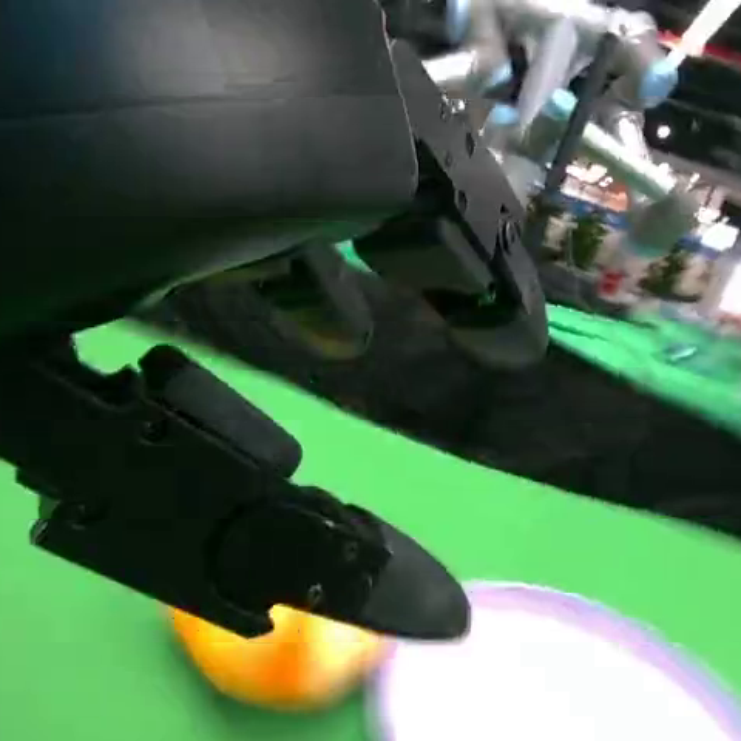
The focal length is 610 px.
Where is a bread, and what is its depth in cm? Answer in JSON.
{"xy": [275, 663], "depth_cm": 24.1}
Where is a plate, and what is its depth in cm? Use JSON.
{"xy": [576, 680], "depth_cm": 31.3}
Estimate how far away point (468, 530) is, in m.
0.439
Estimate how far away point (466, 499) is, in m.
0.483
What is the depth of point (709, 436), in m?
0.934
